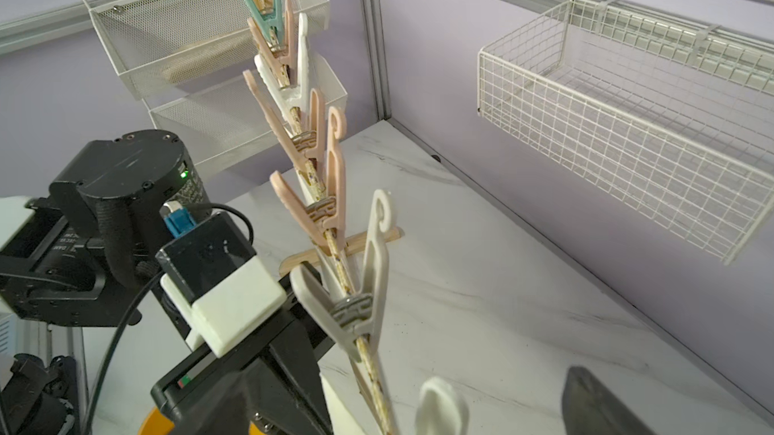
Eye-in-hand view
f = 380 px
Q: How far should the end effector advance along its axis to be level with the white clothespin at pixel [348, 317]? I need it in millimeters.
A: 50 millimeters
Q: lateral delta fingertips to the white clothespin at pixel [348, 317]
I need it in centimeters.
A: 2.2 centimeters left
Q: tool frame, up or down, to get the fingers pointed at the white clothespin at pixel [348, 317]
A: down
